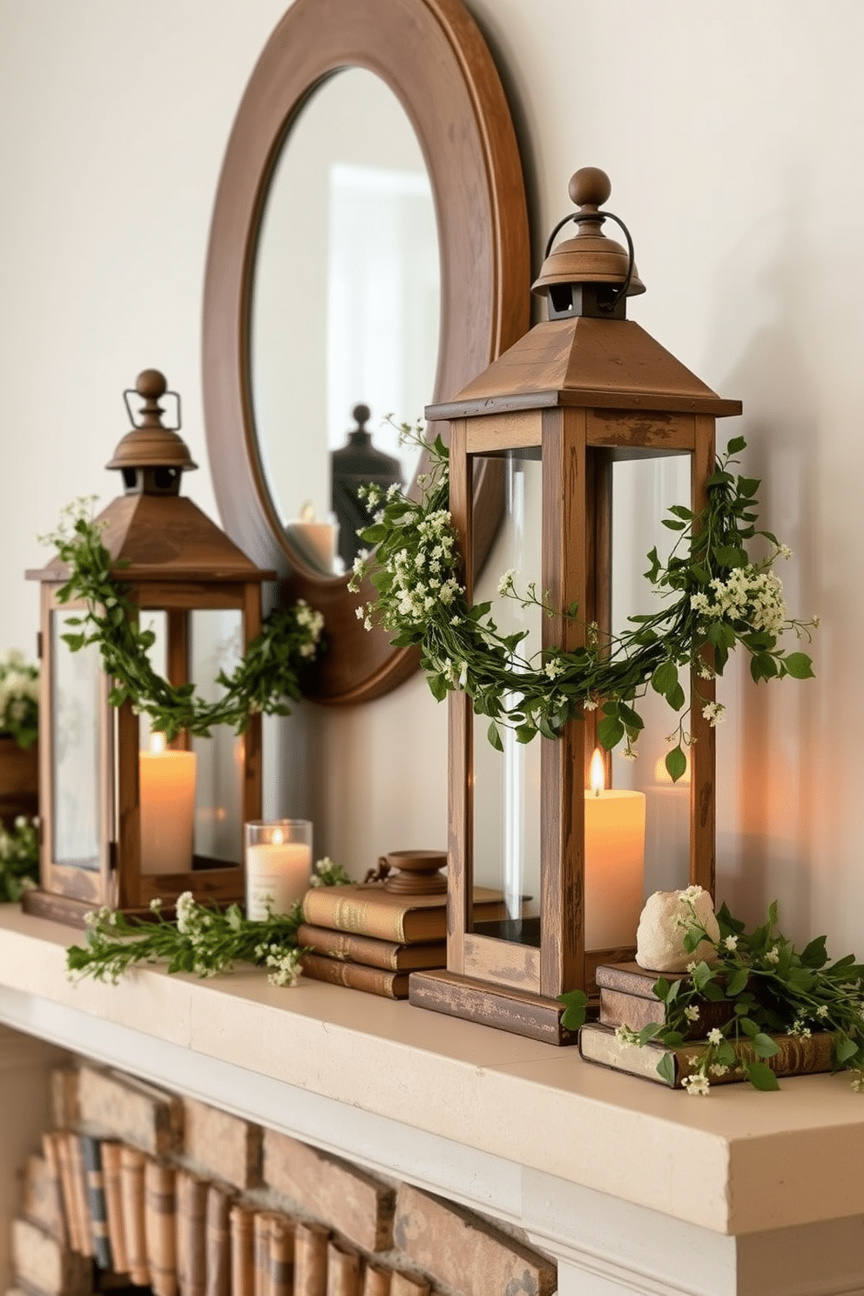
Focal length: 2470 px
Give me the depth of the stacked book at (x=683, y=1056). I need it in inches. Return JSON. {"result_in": 65.9}
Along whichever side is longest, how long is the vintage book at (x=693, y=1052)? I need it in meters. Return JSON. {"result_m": 0.174}
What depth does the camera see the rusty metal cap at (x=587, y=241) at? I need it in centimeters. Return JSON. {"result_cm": 187.3}
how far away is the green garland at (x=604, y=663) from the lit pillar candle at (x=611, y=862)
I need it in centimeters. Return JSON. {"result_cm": 15.5}
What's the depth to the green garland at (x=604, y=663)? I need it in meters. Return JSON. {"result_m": 1.805}
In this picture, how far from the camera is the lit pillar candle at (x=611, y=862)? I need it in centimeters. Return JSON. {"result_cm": 184.6}
